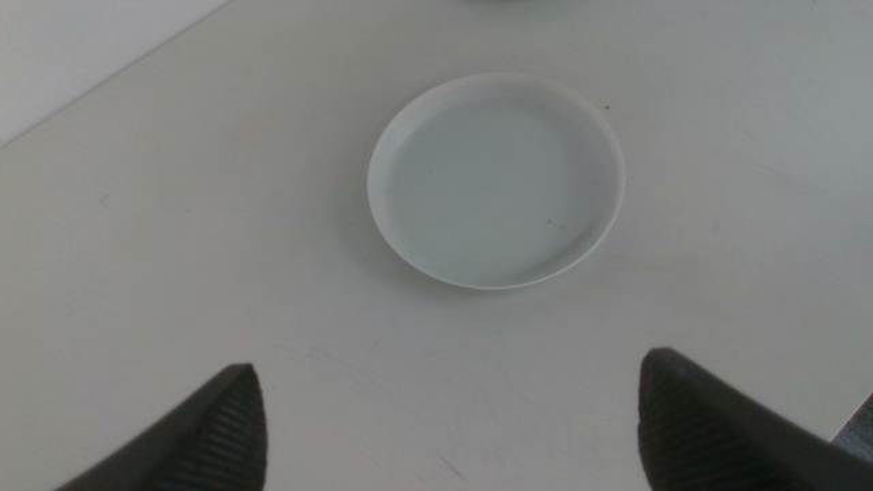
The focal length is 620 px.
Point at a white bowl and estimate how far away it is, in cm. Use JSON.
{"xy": [495, 179], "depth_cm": 47.7}
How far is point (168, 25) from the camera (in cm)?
57.3
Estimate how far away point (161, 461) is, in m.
0.08
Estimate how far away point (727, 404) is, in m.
0.09
